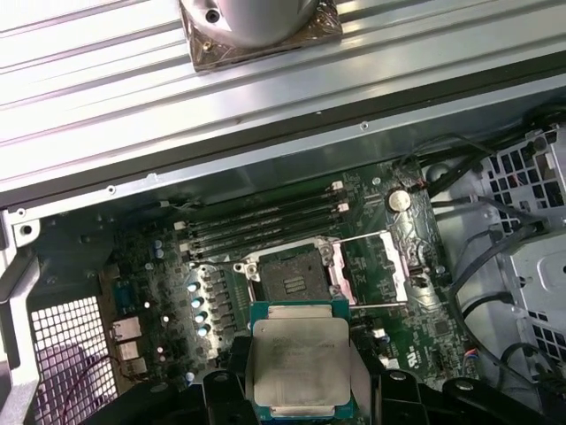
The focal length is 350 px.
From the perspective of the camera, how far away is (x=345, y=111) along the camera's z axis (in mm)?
185

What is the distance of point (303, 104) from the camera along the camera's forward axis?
0.36m

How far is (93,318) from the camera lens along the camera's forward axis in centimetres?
28.1

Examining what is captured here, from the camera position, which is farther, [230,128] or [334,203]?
[230,128]

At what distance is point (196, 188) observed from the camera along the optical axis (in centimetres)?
27.4

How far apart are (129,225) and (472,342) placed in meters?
0.33

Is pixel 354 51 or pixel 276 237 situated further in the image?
pixel 354 51

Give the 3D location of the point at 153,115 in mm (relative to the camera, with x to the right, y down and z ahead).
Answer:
(-134, -106, 366)

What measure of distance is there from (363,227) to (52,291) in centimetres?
25.2

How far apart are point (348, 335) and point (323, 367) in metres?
0.02

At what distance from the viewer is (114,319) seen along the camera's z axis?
1.001ft

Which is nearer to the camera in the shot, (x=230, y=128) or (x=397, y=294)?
(x=397, y=294)

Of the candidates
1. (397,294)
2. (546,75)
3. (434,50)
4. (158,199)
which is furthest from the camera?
(434,50)

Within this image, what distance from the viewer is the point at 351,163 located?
31.5 cm

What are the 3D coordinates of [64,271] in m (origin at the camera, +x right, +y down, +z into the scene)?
(-0.144, 0.037, 0.231)

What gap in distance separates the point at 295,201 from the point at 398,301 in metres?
0.13

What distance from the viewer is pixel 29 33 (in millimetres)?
376

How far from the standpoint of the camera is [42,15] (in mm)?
378

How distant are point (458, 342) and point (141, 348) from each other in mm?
285

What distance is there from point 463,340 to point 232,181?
0.25m

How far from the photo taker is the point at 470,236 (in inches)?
13.40

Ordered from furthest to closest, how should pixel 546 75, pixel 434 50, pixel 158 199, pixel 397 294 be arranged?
1. pixel 434 50
2. pixel 397 294
3. pixel 158 199
4. pixel 546 75

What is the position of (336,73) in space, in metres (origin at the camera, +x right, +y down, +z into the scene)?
(0.058, -0.148, 0.363)
